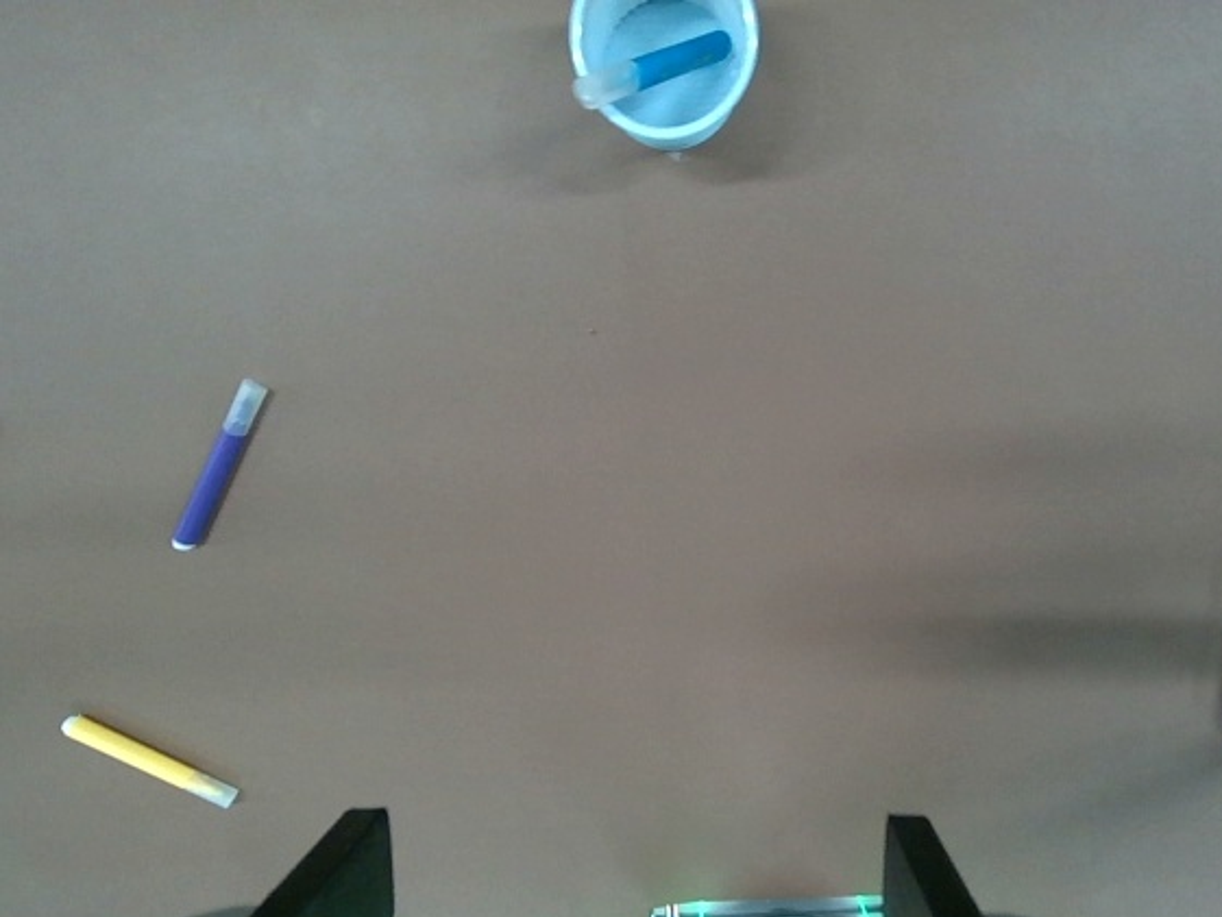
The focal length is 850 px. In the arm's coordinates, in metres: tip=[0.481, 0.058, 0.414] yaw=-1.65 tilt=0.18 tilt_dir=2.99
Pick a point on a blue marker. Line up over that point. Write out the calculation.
Blue marker: pixel (656, 66)
Where the gripper would land: (687, 433)
Error right in the picture: about -0.010 m
Error up in the picture: about 0.208 m
Picture right, in the arm's axes = (cos(yaw), sin(yaw)) = (cos(-1.65), sin(-1.65)) = (-0.079, -0.997)
Picture up, in the arm's axes = (-sin(yaw), cos(yaw)) = (0.997, -0.079)
Move = error right * picture right + error up * picture up = -0.010 * (-0.079, -0.997) + 0.208 * (0.997, -0.079) = (0.208, -0.006) m
Goal = tip + move = (0.481, 0.058) + (0.208, -0.006) = (0.689, 0.052) m
Length of the move = sqrt(0.208^2 + (-0.006)^2) = 0.208 m
Lined up already (within 0.02 m)? 0.208 >= 0.02, so no
